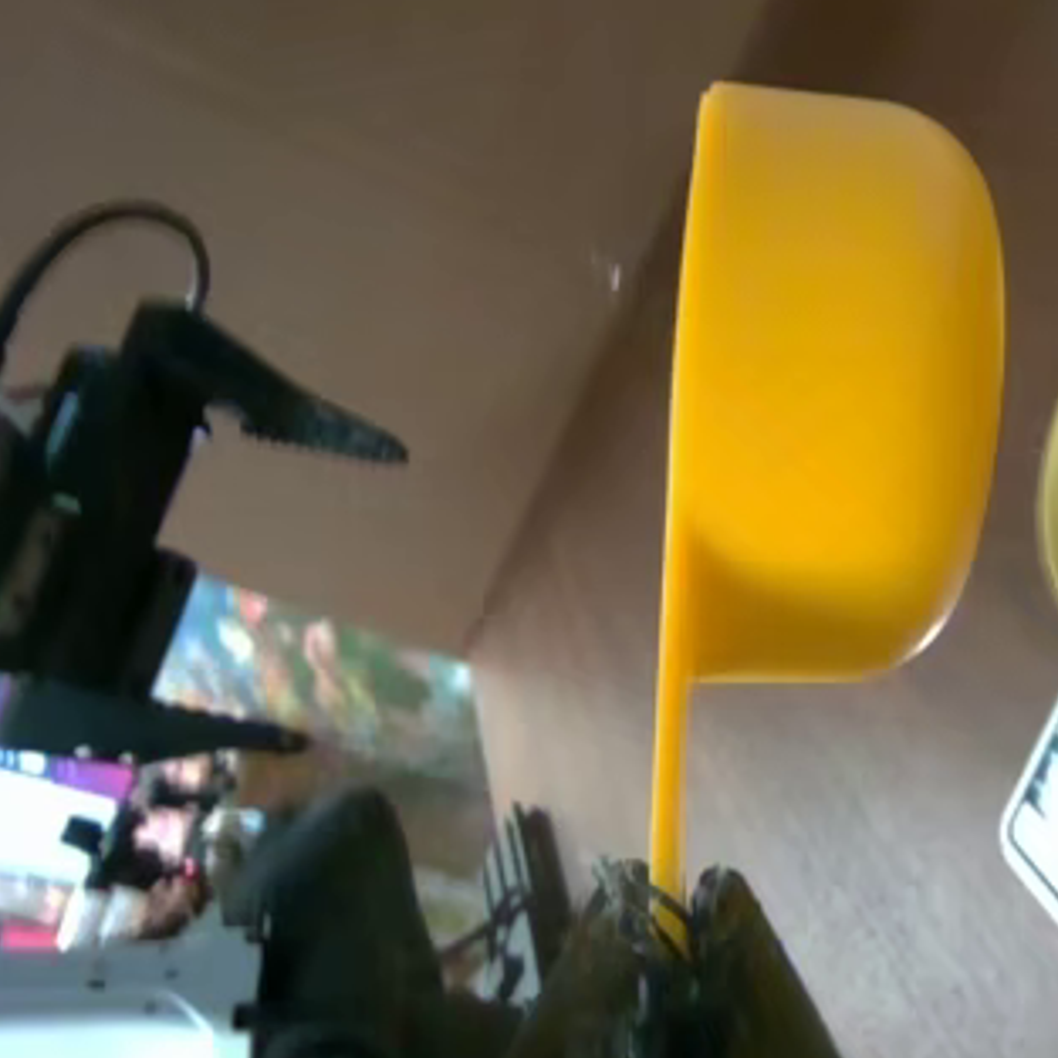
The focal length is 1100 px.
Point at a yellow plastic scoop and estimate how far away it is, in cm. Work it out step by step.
Position in the image: (839, 289)
Endpoints: (672, 489), (982, 511)
Apparent size = sqrt((982 - 672)^2 + (511 - 489)^2) = 311 px
True size ≈ 3.1 cm
Distance from the camera = focal length * true size / apparent size = 1100 * 3.1 / 311 = 11.0 cm
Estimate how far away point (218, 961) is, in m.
0.504
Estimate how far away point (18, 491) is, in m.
0.320
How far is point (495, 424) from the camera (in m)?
1.021
